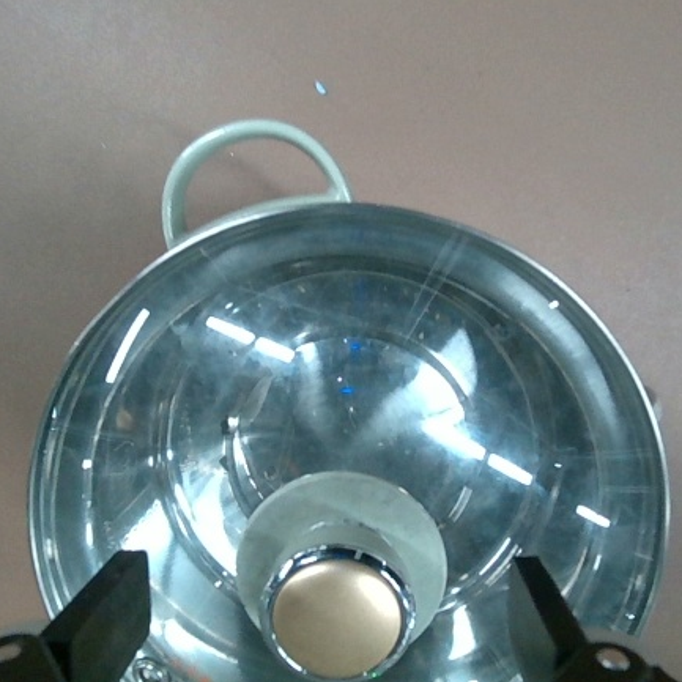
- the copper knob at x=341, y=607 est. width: 3.9 centimetres.
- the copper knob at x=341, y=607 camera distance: 18.0 centimetres.
